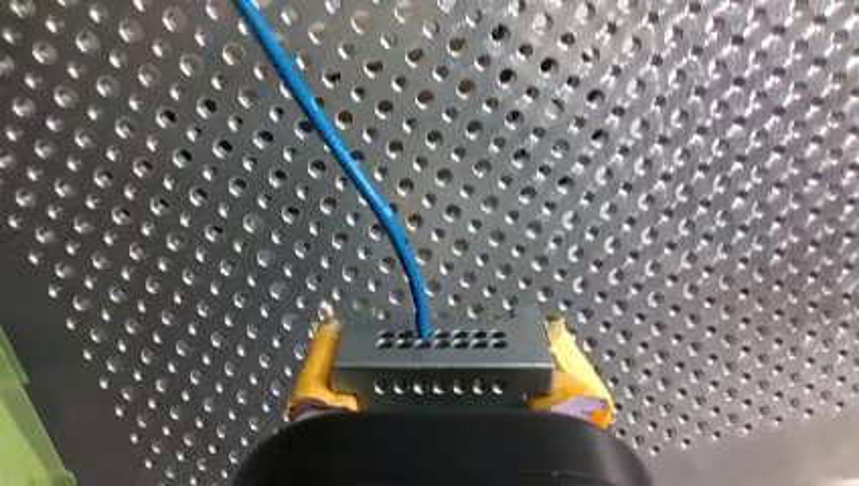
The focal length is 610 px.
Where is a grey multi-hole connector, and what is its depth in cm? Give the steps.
Location: (473, 369)
Endpoints: (334, 373), (550, 355)
Size in pixels = √((550 - 334)² + (373 - 355)²) = 217 px
True size ≈ 4.1 cm
Depth = focal length · true size / size in pixels = 610 · 4.1 / 217 = 11.5 cm
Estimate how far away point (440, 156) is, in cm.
30.5
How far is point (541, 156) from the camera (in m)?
0.309
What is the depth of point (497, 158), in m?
0.307
